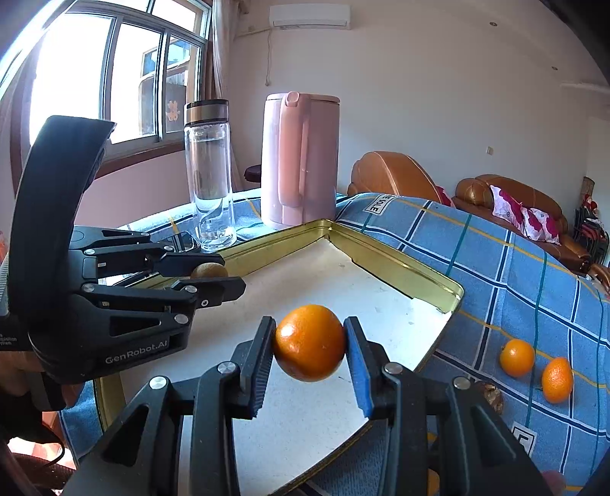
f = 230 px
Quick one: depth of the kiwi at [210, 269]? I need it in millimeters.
I'd estimate 155 millimeters.
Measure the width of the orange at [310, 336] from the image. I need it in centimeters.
Probably around 3.3 centimeters.
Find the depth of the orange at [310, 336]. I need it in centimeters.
About 9.8 centimeters.
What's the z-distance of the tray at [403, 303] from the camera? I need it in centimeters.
22.7 centimeters.
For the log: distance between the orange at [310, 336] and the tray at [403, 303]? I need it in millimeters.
Just about 163 millimeters.
